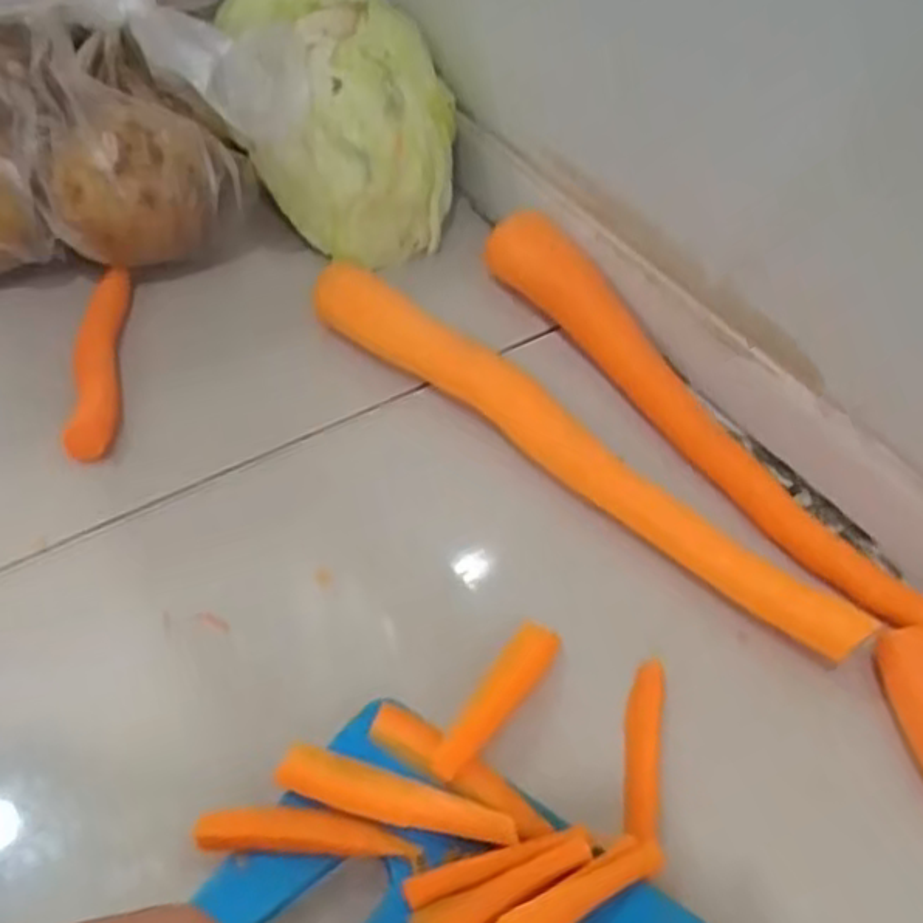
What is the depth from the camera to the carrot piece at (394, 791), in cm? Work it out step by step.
Edge pixels: (279, 763), (516, 843)
Physical span across the view ≈ 5.4 cm
Apparent span = √((516 − 279)² + (843 − 763)²) = 250 px
Focal length ≈ 970 px
Depth = focal length × physical span / apparent span = 970 × 5.4 / 250 = 21.0 cm
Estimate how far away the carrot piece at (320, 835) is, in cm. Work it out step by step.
Edge pixels: (193, 838), (419, 851)
Physical span across the view ≈ 4.8 cm
Apparent span = √((419 − 193)² + (851 − 838)²) = 226 px
Depth = focal length × physical span / apparent span = 970 × 4.8 / 226 = 20.6 cm
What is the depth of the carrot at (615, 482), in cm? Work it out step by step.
Edge pixels: (319, 273), (864, 645)
Physical span across the view ≈ 19.3 cm
Apparent span = √((864 − 319)² + (645 − 273)²) = 660 px
Depth = focal length × physical span / apparent span = 970 × 19.3 / 660 = 28.4 cm
